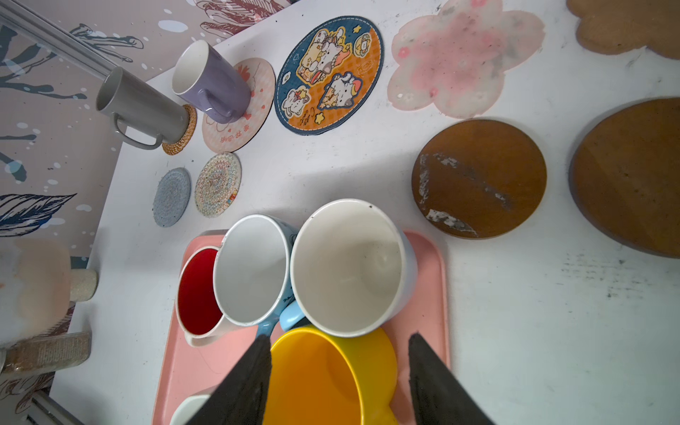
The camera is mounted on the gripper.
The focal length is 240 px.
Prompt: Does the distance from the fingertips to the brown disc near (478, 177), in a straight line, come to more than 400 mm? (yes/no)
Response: no

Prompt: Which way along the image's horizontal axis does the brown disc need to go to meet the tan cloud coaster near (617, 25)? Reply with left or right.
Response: right

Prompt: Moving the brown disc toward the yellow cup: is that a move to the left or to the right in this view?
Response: left

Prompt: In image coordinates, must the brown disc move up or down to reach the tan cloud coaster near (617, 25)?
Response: up

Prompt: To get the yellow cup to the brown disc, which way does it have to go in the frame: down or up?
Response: up

